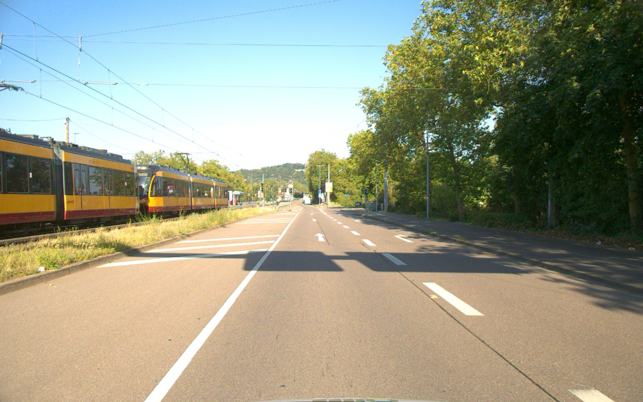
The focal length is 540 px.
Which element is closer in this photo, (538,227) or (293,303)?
(293,303)

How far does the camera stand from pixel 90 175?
86.2ft

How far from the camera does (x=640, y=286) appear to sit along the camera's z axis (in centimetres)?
966

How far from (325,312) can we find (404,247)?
466 inches

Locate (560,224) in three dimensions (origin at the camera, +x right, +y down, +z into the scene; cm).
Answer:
(959, 105, 2218)

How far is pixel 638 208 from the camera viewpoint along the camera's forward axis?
17.1 metres

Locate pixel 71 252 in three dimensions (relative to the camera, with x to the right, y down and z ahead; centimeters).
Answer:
(-538, 110, 1139)

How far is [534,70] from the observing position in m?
18.9

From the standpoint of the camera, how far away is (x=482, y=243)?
63.8ft

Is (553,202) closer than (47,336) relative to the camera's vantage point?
No

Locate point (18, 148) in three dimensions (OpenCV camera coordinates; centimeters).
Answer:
(-1123, -172, 1972)

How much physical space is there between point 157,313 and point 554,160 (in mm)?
18059

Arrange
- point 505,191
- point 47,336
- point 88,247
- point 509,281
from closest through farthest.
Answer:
point 47,336, point 509,281, point 88,247, point 505,191

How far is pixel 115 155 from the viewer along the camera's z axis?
101ft

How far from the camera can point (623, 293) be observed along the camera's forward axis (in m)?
9.51

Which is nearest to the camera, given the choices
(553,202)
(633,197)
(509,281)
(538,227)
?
(509,281)

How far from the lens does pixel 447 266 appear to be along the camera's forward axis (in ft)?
43.1

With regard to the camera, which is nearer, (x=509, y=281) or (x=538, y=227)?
(x=509, y=281)

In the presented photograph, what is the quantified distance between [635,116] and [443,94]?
11674 millimetres

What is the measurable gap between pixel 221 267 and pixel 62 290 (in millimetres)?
3960

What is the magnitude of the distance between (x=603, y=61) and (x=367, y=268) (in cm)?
830

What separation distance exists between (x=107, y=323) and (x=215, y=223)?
21.7 metres

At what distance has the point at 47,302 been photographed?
7645 millimetres
